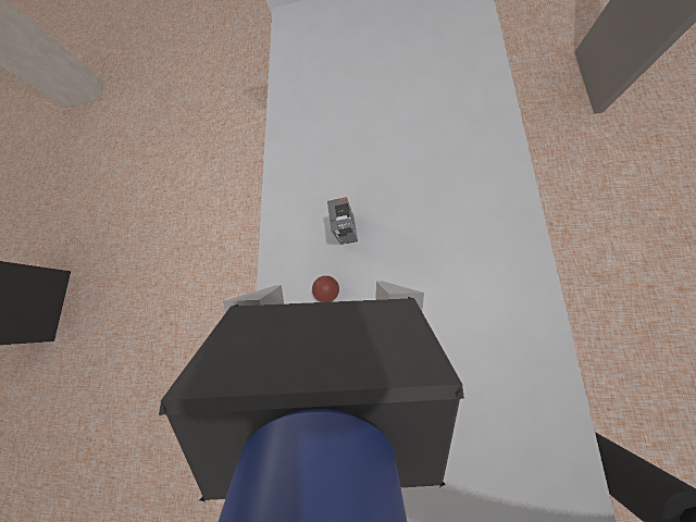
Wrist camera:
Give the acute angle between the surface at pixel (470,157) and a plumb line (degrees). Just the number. 90
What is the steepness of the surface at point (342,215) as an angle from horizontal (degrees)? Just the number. 0
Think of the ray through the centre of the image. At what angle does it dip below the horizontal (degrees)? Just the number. 73
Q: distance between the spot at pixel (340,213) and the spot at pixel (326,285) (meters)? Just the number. 0.143
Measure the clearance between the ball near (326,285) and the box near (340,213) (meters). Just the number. 0.078
